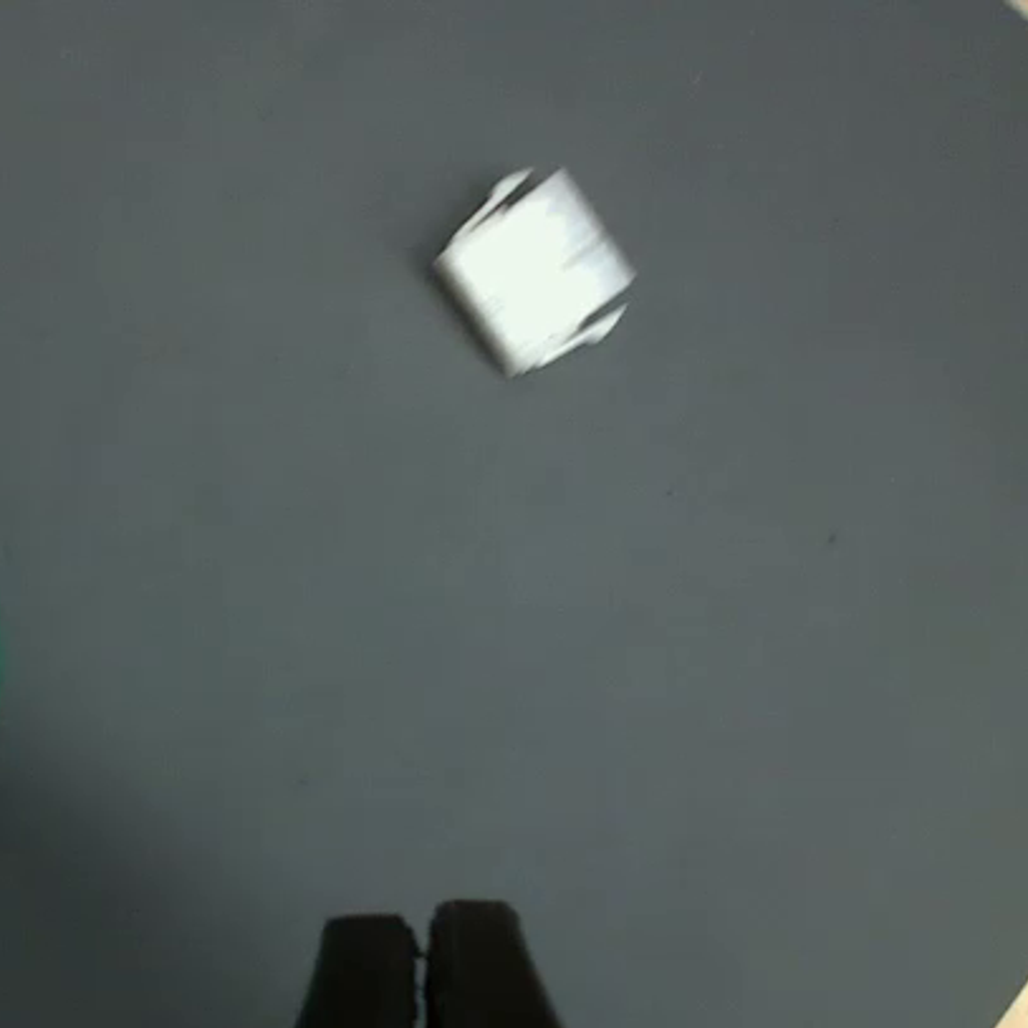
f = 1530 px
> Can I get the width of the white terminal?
Approx. 1.1 inches
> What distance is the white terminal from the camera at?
Approx. 10.3 inches
